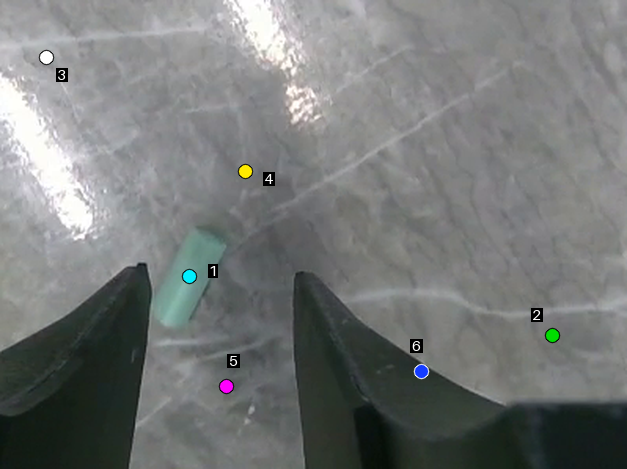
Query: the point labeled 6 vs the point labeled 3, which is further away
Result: the point labeled 3
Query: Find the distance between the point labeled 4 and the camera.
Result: approx. 7.6 inches
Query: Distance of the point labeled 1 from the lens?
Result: approx. 7.5 inches
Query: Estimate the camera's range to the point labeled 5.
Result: approx. 8.1 inches
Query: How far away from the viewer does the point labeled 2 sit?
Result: approx. 8.5 inches
